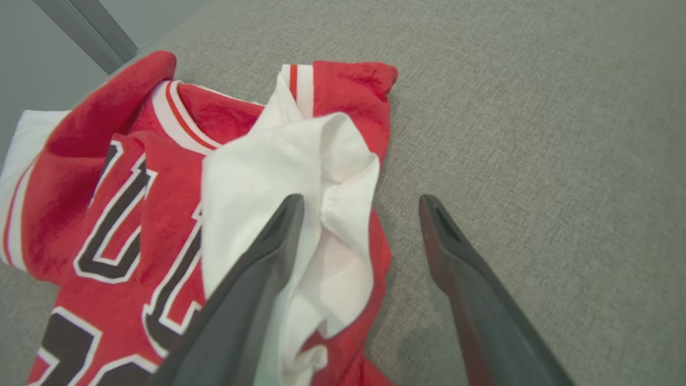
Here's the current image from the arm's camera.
How far does the camera sit from the spot at pixel 508,208 (cm)?
14.6 centimetres.
Which has the lower depth value, the spot at pixel 661,258 or the spot at pixel 218,35?
The spot at pixel 661,258.
Find the depth of the spot at pixel 578,76. (Unit: cm)
17.6 centimetres.
